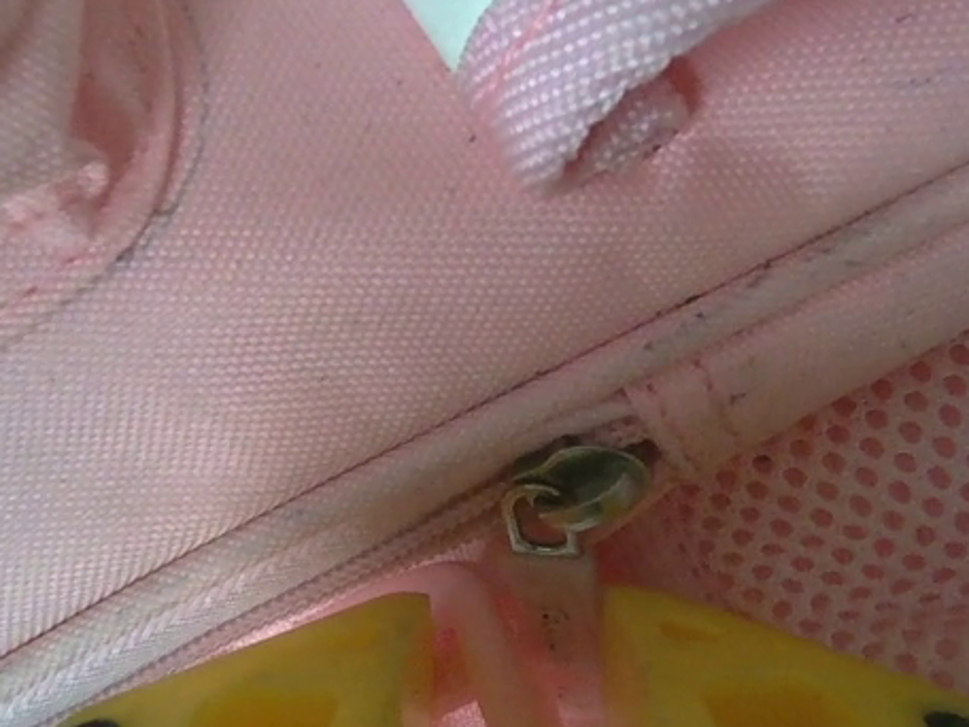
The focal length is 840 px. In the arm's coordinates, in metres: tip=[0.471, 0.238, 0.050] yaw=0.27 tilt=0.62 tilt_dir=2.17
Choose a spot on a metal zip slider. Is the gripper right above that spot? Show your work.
Metal zip slider: pixel (568, 496)
Going straight down, the gripper lands at: (517, 633)
Gap right in the picture ≈ 0.007 m
Gap up in the picture ≈ 0.016 m
Picture right, in the arm's axes = (cos(yaw), sin(yaw)) = (cos(0.27), sin(0.27)) = (0.964, 0.267)
Picture up, in the arm's axes = (-sin(yaw), cos(yaw)) = (-0.267, 0.964)
Move = gap right × picture right + gap up × picture up = 0.007 × (0.964, 0.267) + 0.016 × (-0.267, 0.964) = (0.002, 0.017) m
Goal = tip + move = (0.471, 0.238) + (0.002, 0.017) = (0.473, 0.255) m
Length of the move = √(0.002² + 0.017²) = 0.017 m
Lined up (within 0.02 m)? 0.017 < 0.02, so yes
